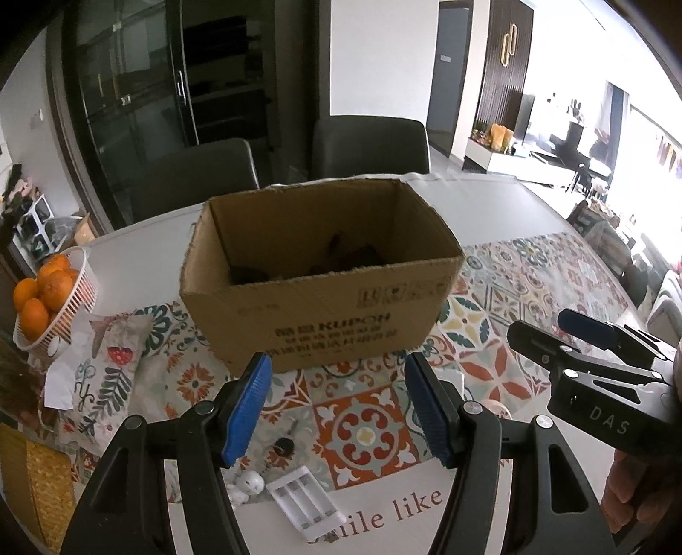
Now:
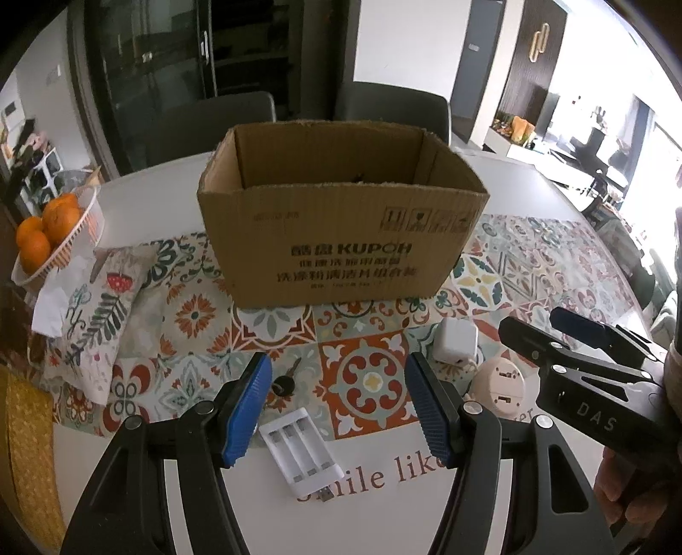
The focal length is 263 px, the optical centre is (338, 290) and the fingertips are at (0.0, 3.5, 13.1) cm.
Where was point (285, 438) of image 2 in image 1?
[290, 492]
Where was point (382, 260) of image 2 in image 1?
[364, 329]
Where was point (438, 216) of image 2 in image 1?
[414, 287]
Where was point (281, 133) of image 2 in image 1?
[255, 203]
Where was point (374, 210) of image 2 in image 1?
[348, 293]
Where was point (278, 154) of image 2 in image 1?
[256, 223]
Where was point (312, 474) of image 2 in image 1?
[318, 521]
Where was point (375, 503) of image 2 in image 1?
[377, 540]
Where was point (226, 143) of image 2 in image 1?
[202, 222]
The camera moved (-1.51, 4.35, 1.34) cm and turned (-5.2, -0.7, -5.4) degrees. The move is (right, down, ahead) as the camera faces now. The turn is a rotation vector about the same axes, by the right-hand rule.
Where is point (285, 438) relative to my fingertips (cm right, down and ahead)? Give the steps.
Same point in image 1: (290, 492)
Lens distortion: too large to triangulate
Estimated depth ≈ 20.3 cm
Right of the camera ≈ -4.6 cm
Down from the camera ≈ 13.1 cm
Offset = (right, down, depth) - fingertips = (-4.6, 13.1, 20.3) - (0.0, 3.5, 13.1) = (-4.6, 9.6, 7.2) cm
Would the fingertips close on that exact spot? no
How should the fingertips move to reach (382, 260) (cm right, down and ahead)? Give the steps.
Same point in image 1: (364, 329)
Lens distortion: small
With the camera's turn undone = (364, 329) rotated by (5.2, 0.7, 5.4) degrees = (364, 307)
Shift in y = 307 - 260 = 47 px
Pixels from centre = 307 - 290 = 17 px
Depth = (focal length · move down - pixels from centre · move ahead) / shift = (263 · 4.35 - 17 · 1.34) / 47 = (1144.05 - 22.78) / 47 = 1121.27 / 47 = 23.9 cm
Right of the camera = (x - centre x) · depth / focal length = (382 - 338) · 23.9 / 263 = 4.0 cm
Down from the camera = (y - centre y) · depth / focal length = (260 - 290) · 23.9 / 263 = -2.7 cm
Offset = (right, down, depth) - fingertips = (4.0, -2.7, 23.9) - (0.0, 3.5, 13.1) = (4.0, -6.2, 10.8) cm
Would the fingertips close on that exact spot? no
